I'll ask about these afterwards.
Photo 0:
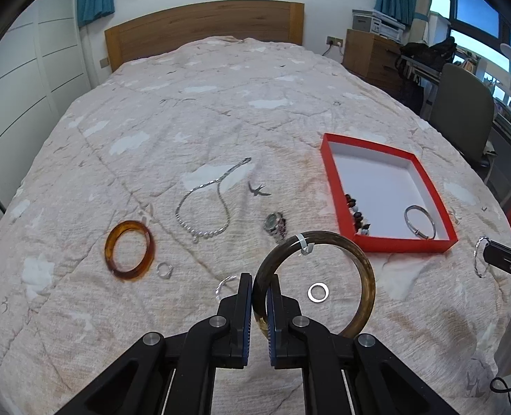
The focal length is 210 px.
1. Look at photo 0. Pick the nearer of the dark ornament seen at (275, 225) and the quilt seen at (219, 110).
the dark ornament
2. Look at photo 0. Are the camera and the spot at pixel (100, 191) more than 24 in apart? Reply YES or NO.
NO
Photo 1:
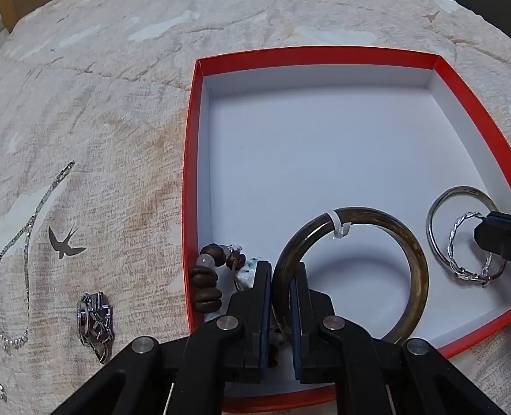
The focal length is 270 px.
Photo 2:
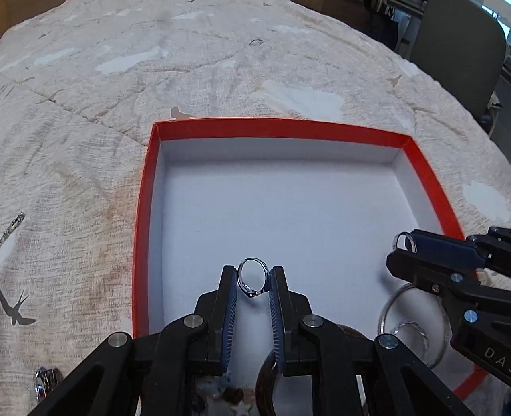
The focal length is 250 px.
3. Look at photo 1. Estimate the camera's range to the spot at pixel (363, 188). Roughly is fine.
6 in
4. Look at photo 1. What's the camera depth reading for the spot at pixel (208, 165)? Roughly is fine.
7 in
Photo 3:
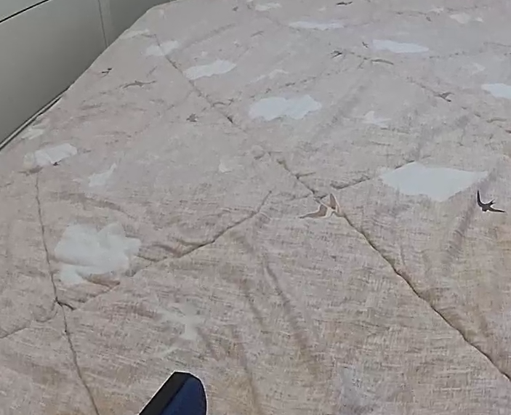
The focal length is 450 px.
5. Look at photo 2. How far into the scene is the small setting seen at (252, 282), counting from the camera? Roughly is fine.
5 in
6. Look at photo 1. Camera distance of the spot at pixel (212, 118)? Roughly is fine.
8 in
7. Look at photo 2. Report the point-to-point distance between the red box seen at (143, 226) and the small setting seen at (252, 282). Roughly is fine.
3 in
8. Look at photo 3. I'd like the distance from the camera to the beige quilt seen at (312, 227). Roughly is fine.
16 in
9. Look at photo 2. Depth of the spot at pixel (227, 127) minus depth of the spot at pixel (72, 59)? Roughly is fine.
-6 in
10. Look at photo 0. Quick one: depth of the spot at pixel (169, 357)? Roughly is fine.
2 in
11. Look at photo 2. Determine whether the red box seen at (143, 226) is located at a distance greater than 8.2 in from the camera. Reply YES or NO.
NO
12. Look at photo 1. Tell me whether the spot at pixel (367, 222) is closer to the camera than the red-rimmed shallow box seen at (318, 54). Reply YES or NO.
YES
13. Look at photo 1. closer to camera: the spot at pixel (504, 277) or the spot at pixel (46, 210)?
the spot at pixel (504, 277)
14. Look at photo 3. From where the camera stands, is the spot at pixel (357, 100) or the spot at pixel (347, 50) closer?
the spot at pixel (357, 100)
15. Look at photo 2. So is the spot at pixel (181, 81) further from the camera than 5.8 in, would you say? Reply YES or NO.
YES
